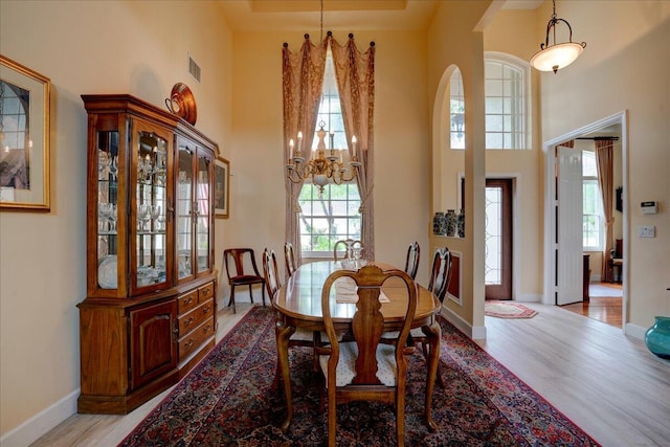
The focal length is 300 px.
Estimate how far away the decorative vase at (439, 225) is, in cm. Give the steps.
Endpoints: (439, 211), (439, 235)
True size: about 34.7 cm
Size in the image = 235 - 211 = 24 px
Depth = focal length * true size / size in the image = 300 * 34.7 / 24 = 433.8 cm
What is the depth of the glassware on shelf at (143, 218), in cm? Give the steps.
Endpoints: (144, 203), (143, 230)
True size: about 19.5 cm
Size in the image = sqrt((144 - 143)^2 + (230 - 203)^2) = 27 px
Depth = focal length * true size / size in the image = 300 * 19.5 / 27 = 216.7 cm
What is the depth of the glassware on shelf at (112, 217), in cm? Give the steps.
Endpoints: (111, 203), (111, 231)
True size: about 19.2 cm
Size in the image = 231 - 203 = 28 px
Depth = focal length * true size / size in the image = 300 * 19.2 / 28 = 205.7 cm
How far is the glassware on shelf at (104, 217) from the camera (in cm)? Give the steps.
Endpoints: (103, 203), (102, 231)
True size: about 19.3 cm
Size in the image = sqrt((103 - 102)^2 + (231 - 203)^2) = 28 px
Depth = focal length * true size / size in the image = 300 * 19.3 / 28 = 206.8 cm
